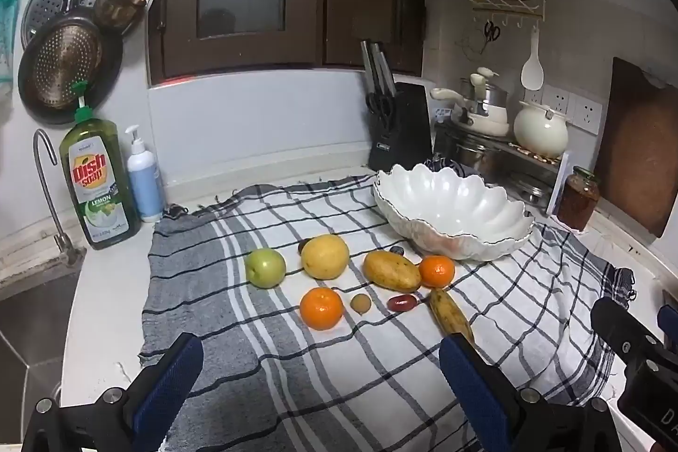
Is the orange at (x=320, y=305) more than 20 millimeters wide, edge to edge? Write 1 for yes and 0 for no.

1

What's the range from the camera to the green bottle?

Approx. 322 millimeters

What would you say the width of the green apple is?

Approx. 48 millimeters

